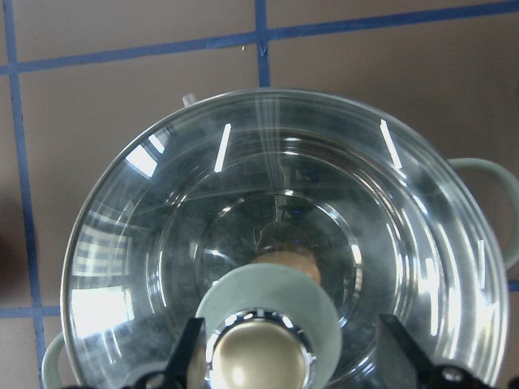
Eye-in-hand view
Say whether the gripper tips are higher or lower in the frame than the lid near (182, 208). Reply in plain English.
The gripper tips are lower in the frame.

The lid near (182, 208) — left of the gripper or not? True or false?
True.

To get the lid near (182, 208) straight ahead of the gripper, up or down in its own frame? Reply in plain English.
For pointing at the lid near (182, 208), the required vertical shift in the end effector's frame is up.

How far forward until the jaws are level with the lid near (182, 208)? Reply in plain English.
The along-axis distance from the fingertips to the lid near (182, 208) works out to 12.1 cm.

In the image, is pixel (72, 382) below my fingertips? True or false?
True.

